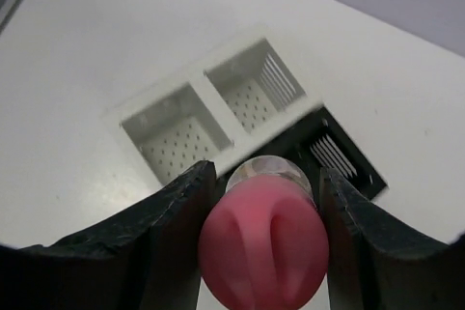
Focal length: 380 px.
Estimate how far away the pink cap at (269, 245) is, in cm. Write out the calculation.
Physical size ≈ 3.6 cm
Edges: (203, 278), (321, 220)
Size in the image = √((321 − 203)² + (278 − 220)²) = 131 px
Distance = focal length × physical size / size in the image = 380 × 3.6 / 131 = 10.4 cm
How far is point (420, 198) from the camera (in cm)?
52.7
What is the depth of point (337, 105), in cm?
53.6
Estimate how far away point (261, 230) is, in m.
0.096
